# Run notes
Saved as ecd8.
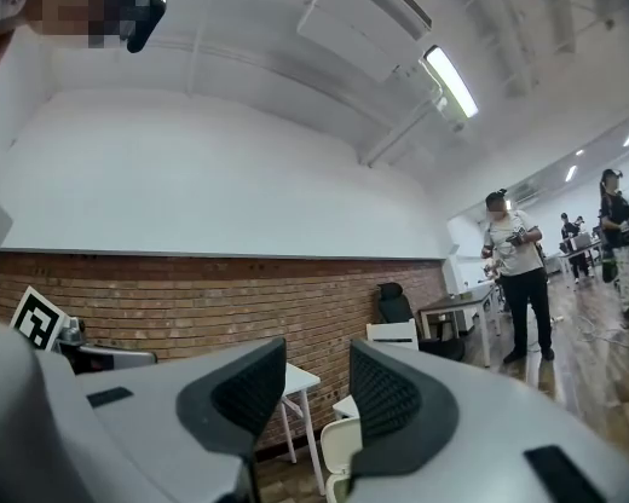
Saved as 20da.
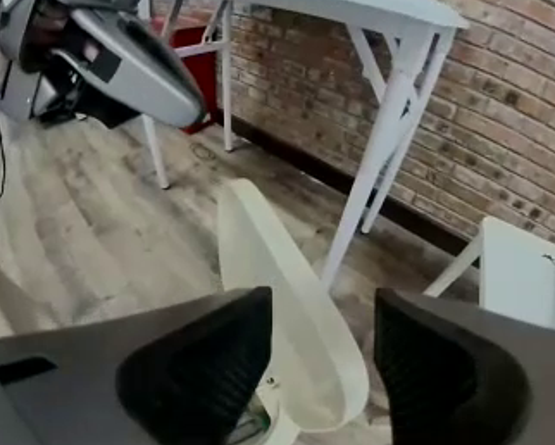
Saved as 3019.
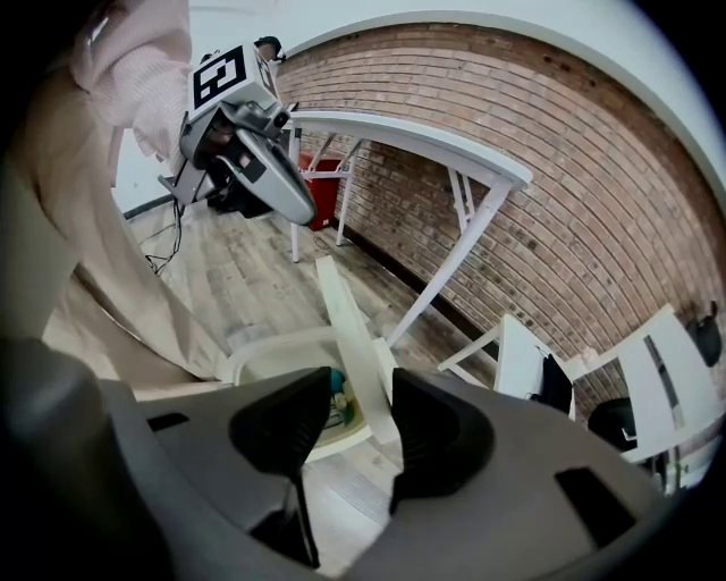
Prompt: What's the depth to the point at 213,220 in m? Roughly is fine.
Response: Around 1.1 meters.

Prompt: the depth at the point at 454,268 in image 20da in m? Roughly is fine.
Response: 0.5 meters.

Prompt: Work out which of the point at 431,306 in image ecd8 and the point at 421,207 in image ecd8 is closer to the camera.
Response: Looks like the point at 431,306 in image ecd8.

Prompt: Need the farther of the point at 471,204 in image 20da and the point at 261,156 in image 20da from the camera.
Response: The farther one is the point at 261,156 in image 20da.

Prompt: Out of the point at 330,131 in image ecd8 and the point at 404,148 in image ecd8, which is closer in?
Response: The point at 330,131 in image ecd8, I think.

